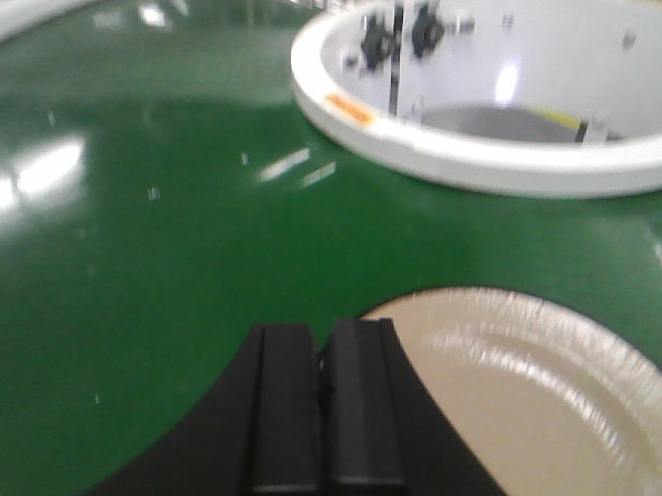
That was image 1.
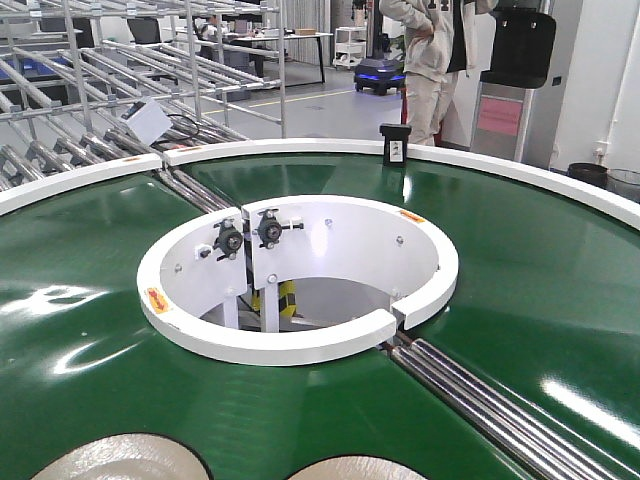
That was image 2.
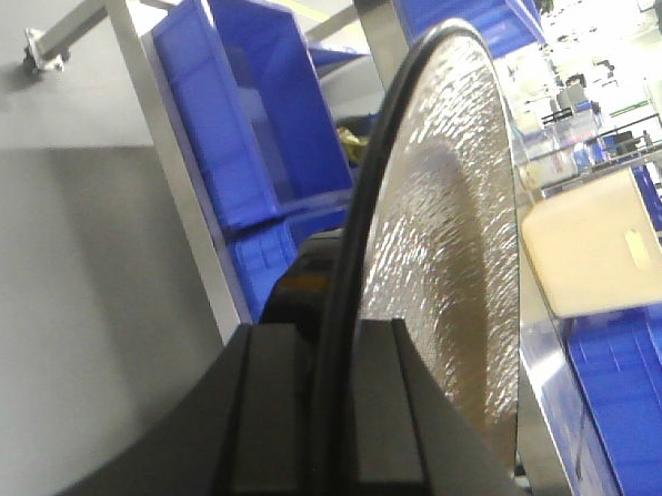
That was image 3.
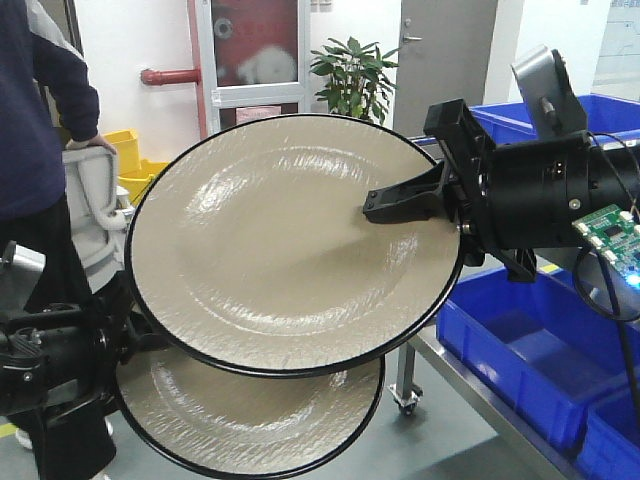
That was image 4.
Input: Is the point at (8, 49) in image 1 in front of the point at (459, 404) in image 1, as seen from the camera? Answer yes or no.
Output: no
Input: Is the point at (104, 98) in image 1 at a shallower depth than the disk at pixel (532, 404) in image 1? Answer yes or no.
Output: no
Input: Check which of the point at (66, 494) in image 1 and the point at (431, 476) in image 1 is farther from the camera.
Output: the point at (66, 494) in image 1
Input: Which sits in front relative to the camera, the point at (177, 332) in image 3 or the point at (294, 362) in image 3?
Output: the point at (294, 362) in image 3
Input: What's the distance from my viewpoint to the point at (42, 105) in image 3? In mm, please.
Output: 1305 mm
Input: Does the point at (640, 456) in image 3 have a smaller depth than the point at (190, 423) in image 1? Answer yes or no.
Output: no
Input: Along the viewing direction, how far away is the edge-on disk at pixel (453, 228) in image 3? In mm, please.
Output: 211 mm
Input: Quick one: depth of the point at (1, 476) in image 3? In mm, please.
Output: 961 mm
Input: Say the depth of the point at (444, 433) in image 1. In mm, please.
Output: 85 mm
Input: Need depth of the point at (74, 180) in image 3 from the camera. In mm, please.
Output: 1312 mm
